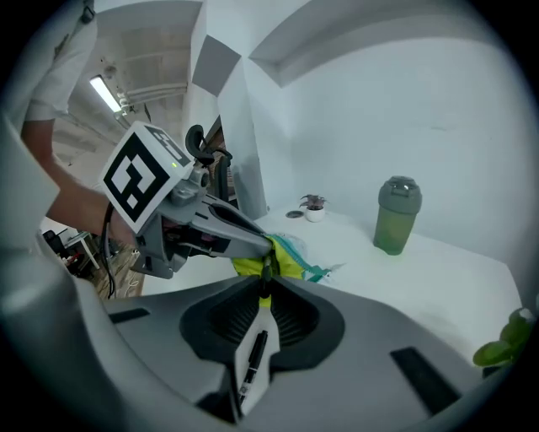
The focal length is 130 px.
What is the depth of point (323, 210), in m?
0.367
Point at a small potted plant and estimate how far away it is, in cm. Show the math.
Pixel: (315, 213)
Opposite edges: (311, 221), (313, 195)
Span in the image = √((313 − 311)² + (221 − 195)²) = 26 px
True span ≈ 8.0 cm
Depth = focal length × true span / span in the image = 130 × 8.0 / 26 = 40.0 cm
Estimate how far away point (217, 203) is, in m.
0.161
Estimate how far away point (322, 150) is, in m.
0.466
